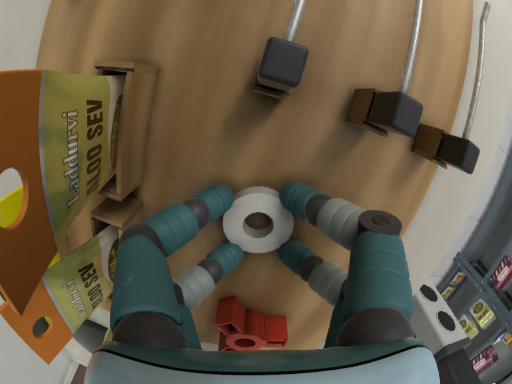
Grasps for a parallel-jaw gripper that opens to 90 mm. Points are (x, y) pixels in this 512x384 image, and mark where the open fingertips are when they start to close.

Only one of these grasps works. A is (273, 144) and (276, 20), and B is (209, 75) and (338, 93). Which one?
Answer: B

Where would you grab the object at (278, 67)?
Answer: [[235, 65], [316, 81]]

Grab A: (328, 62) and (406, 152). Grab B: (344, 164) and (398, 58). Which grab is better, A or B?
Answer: A

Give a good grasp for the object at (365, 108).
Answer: [[317, 77], [412, 142]]

